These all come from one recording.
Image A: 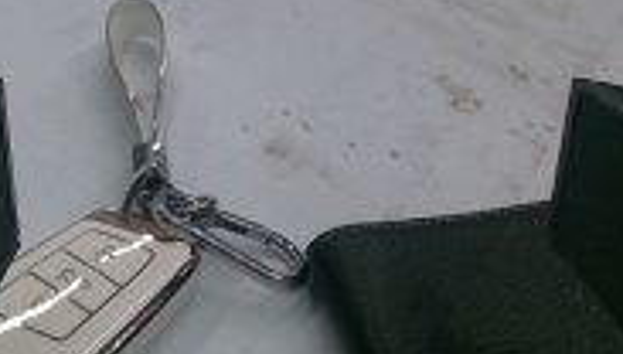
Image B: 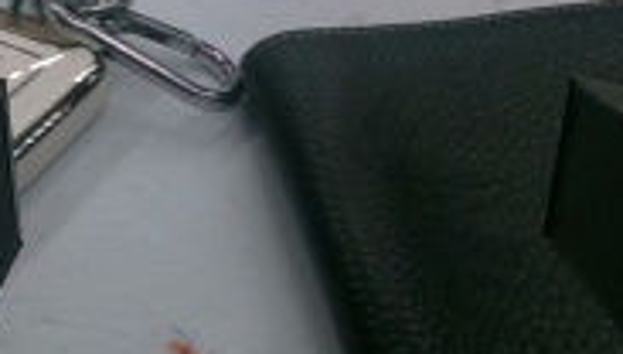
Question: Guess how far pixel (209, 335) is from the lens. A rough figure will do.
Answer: Maybe 14 centimetres.

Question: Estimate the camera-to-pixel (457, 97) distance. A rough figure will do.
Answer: Somewhere near 16 centimetres.

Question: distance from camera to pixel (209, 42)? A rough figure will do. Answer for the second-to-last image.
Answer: Its depth is about 28 centimetres.

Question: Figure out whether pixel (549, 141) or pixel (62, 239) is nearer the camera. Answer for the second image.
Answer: Pixel (62, 239) is the nearer one.

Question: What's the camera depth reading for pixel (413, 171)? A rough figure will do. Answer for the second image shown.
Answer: 15 centimetres or so.

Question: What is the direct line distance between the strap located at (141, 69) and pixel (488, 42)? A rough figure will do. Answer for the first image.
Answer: It's about 14 centimetres.

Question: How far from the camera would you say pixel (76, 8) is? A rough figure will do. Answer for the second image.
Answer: Roughly 15 centimetres.

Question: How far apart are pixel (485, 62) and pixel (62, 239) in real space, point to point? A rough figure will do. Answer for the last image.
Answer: The distance is about 10 centimetres.

